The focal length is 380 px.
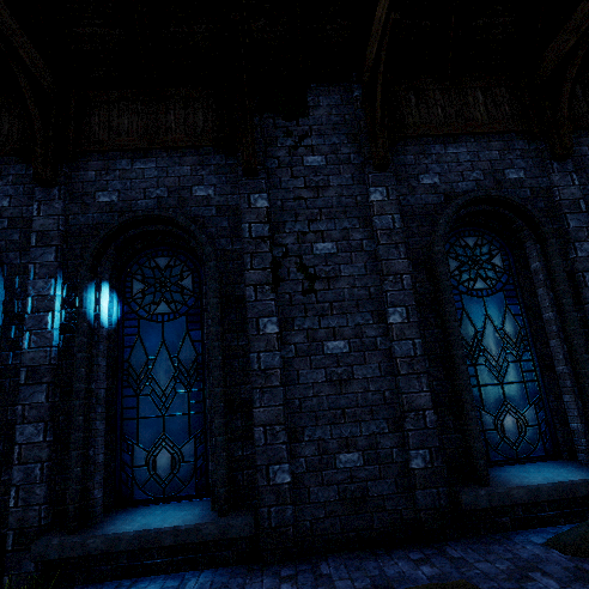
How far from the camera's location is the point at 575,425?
16.9ft

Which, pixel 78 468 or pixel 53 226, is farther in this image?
pixel 53 226

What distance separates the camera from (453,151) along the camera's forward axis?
6364 mm

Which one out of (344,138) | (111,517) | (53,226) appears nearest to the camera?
(111,517)

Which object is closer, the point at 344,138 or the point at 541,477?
the point at 541,477

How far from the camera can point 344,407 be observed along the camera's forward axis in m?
5.11

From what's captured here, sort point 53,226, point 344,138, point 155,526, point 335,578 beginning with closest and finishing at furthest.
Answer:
point 335,578, point 155,526, point 53,226, point 344,138

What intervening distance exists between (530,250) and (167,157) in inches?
230

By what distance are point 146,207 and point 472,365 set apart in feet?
18.0

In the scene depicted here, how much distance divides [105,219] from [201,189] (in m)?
1.47

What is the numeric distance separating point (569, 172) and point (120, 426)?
26.0ft

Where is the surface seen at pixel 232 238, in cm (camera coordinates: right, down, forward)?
(-91, -82, 577)

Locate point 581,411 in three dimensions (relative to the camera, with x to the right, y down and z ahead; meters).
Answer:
(3.95, 1.61, 5.14)

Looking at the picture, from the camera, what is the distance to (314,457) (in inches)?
193

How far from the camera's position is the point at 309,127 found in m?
6.39

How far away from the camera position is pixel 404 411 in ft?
16.6

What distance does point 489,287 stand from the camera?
6115 mm

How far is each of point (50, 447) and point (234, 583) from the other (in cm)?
283

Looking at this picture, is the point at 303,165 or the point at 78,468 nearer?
the point at 78,468

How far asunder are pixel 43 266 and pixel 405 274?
203 inches

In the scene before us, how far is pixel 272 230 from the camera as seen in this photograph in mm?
5836

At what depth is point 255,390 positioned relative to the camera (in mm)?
5070

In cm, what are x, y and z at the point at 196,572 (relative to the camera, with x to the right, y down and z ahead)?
(-116, 332, 442)
